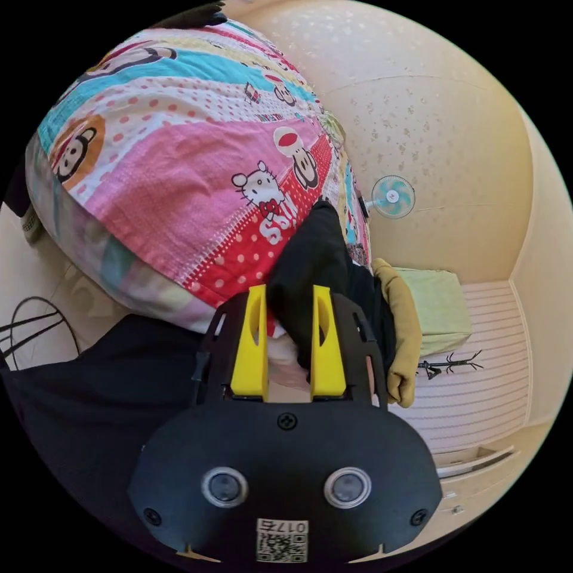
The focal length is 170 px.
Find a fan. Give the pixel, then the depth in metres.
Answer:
[393,198], 1.061 metres

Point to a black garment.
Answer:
(310,262)

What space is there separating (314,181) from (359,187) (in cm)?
136.6

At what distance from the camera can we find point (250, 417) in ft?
0.147

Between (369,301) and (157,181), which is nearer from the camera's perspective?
(157,181)

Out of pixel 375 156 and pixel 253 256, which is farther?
pixel 375 156

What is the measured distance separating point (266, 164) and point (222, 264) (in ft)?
0.550

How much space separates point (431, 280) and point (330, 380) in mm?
2495

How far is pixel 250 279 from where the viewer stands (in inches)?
6.56

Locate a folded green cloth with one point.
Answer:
[439,298]

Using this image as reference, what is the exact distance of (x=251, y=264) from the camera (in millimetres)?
169

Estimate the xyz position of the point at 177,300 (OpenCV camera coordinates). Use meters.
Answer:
(-0.086, 0.006, 0.117)

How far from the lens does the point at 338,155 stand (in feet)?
2.664

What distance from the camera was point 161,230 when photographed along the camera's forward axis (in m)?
0.100

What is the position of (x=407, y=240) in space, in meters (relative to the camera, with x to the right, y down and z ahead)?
(1.424, -0.609, 1.592)

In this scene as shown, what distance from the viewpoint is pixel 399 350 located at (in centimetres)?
24.6

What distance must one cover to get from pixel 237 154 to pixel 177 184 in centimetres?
9.3

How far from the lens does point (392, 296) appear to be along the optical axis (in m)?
0.329

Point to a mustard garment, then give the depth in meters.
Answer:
(399, 322), 0.280 meters

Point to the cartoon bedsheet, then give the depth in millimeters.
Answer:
[179,179], 100 millimeters

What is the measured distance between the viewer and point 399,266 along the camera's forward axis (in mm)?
1930

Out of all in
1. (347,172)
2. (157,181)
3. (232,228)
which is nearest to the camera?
(157,181)
